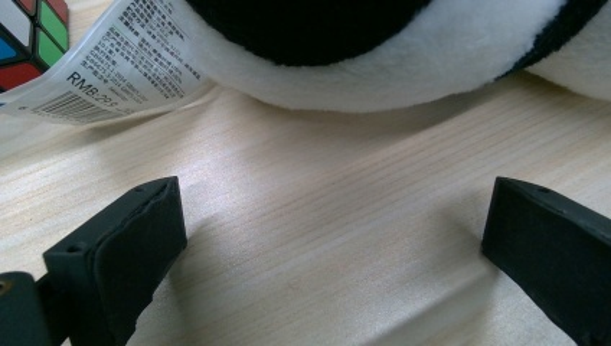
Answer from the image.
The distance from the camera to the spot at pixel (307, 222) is 10.1 centimeters.
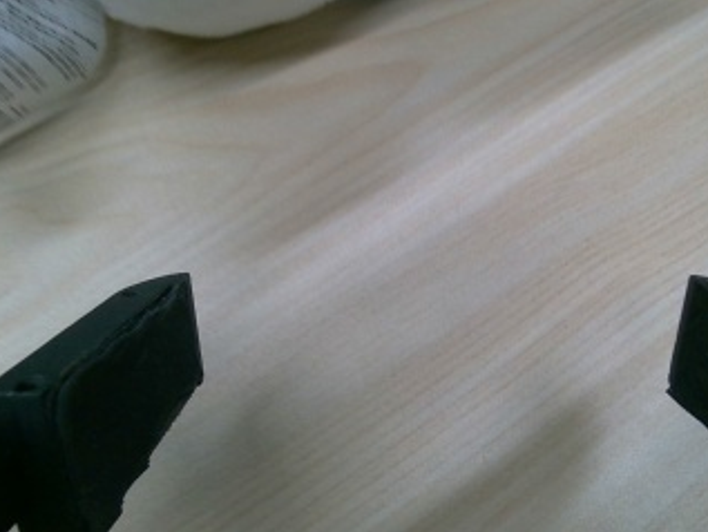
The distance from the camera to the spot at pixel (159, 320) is 7.7 centimeters.
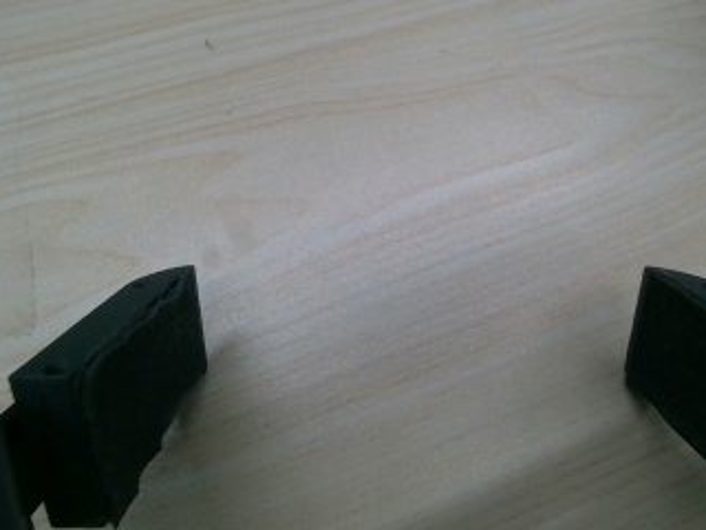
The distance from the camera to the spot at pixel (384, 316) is 10.5 centimeters.
